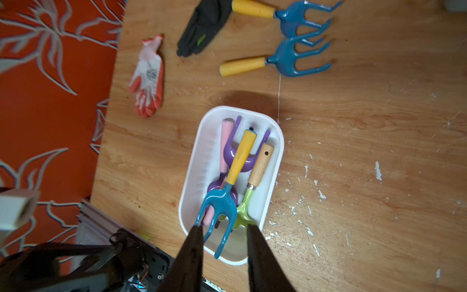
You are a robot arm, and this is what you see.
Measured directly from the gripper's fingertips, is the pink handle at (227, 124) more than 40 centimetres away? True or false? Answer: False
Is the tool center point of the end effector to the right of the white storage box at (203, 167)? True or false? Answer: True
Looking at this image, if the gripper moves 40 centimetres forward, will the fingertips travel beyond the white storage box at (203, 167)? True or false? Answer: True
